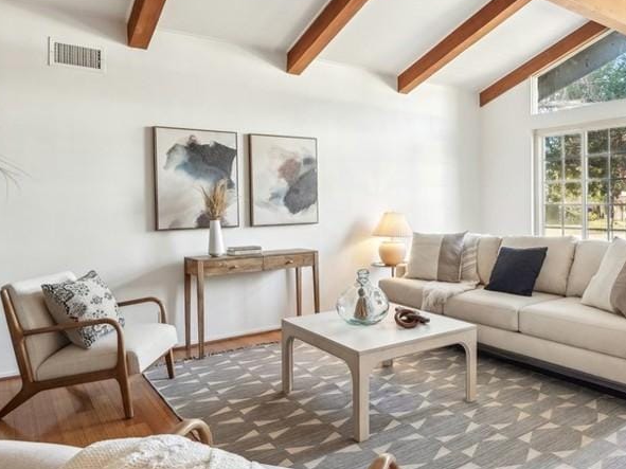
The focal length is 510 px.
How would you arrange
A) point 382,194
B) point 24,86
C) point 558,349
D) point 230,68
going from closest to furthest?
point 558,349, point 24,86, point 230,68, point 382,194

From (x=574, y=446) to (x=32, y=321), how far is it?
2.90 metres

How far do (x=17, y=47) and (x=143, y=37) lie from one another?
820 millimetres

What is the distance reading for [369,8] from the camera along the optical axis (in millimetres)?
4294

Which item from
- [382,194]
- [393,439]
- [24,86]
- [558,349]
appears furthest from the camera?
[382,194]

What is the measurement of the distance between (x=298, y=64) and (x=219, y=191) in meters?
1.35

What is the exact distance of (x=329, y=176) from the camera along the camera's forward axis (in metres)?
5.12

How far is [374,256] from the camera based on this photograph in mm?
5434

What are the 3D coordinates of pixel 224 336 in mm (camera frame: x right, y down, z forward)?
(-746, 876, 4668)

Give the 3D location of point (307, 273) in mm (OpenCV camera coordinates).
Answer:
(-28, 374, 5072)

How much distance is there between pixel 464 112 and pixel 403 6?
2.09m

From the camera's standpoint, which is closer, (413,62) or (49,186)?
(49,186)

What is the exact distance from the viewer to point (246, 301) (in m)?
4.77

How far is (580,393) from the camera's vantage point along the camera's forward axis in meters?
3.00

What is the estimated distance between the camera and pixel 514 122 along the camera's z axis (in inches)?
226

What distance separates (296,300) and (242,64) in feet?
7.26

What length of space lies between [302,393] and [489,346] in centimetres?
136

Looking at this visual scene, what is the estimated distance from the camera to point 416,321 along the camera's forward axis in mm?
3037

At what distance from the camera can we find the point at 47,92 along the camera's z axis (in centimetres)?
394

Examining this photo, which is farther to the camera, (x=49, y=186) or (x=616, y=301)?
(x=49, y=186)

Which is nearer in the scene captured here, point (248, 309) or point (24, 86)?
point (24, 86)

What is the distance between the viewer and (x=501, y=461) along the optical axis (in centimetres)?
232

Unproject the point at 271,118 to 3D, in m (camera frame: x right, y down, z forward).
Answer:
(-0.36, -1.08, 4.78)
